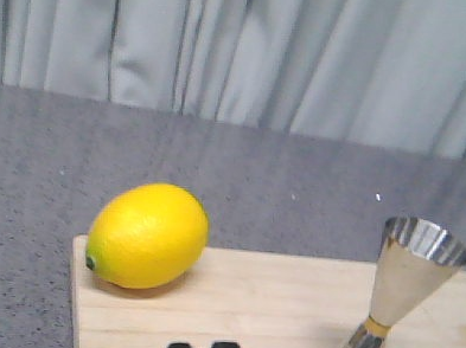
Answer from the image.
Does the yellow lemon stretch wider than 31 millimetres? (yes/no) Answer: yes
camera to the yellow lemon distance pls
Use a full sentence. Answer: The distance between the camera and the yellow lemon comes out to 358 millimetres.
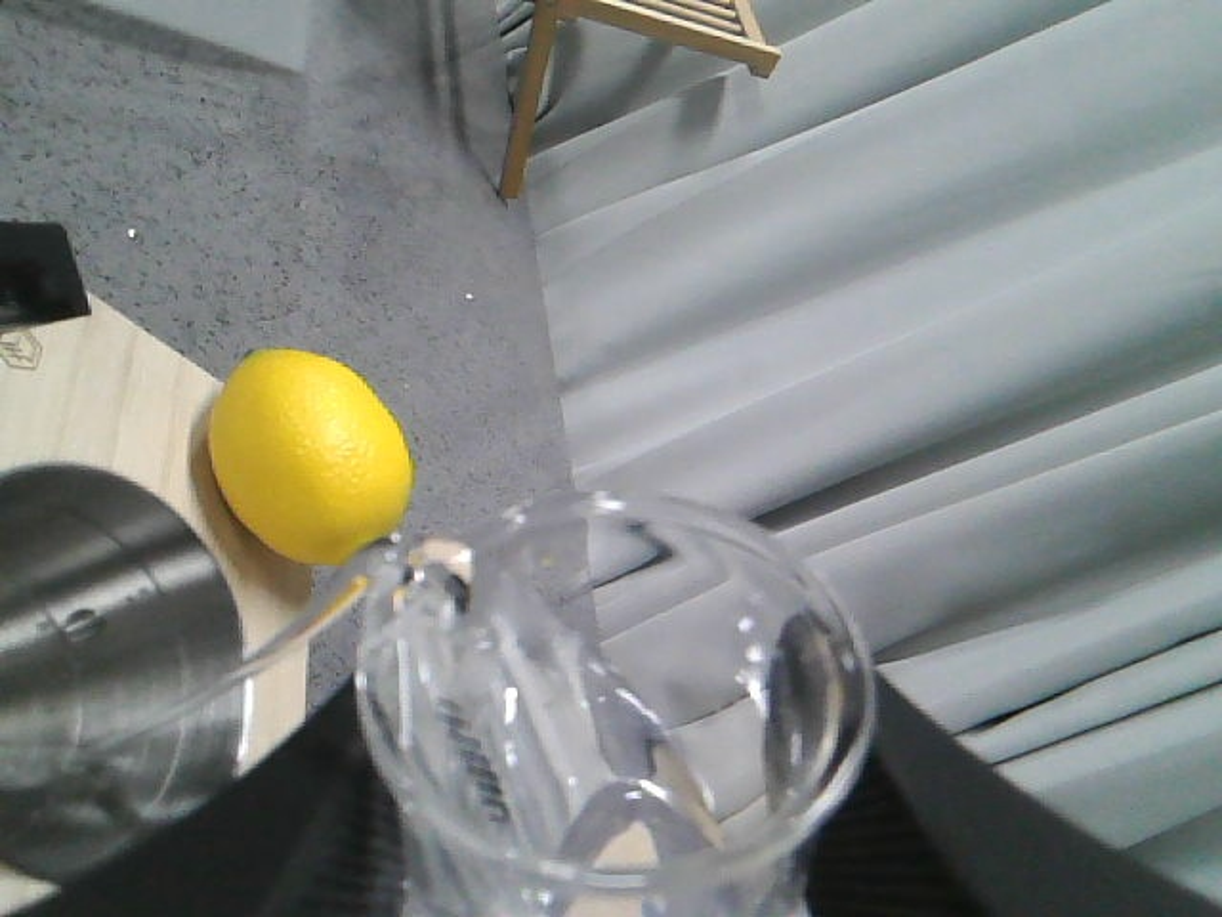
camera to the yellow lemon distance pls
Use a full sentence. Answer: The distance between the camera and the yellow lemon comes out to 324 millimetres.
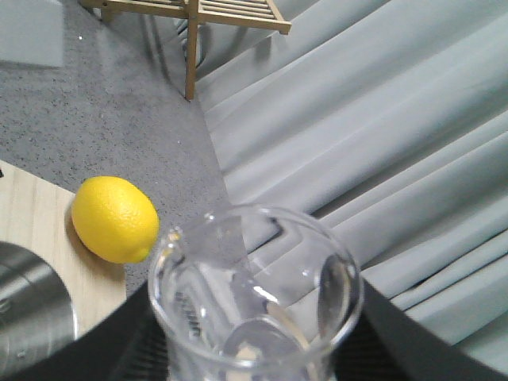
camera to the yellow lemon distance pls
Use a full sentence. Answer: The distance between the camera and the yellow lemon comes out to 325 millimetres.
